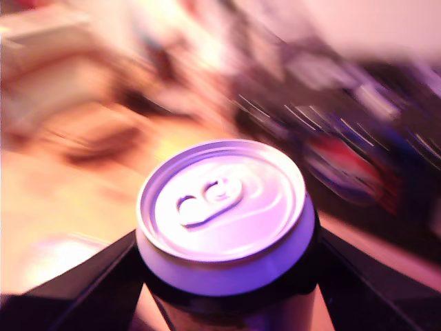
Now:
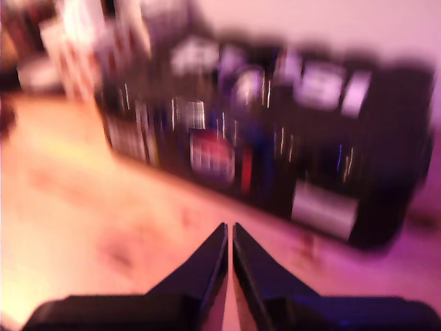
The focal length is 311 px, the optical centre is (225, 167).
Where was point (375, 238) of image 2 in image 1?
out of view
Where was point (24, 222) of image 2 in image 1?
hidden
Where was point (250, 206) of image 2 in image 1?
[390, 233]
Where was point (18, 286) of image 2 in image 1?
hidden
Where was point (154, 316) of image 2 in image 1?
on the gripper
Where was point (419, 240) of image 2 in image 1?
out of view
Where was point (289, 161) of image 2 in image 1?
out of view
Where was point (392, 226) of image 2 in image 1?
out of view
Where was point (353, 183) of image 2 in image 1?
out of view
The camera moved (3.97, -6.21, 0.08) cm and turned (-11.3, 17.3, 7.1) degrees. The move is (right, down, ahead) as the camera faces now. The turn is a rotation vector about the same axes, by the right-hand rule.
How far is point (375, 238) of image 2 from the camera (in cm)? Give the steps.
Same point in image 1: out of view, so can't triangulate
Depth by eye: about 30.8 cm
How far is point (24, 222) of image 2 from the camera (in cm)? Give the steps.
Same point in image 1: hidden, so can't triangulate
Depth by eye: about 39.4 cm
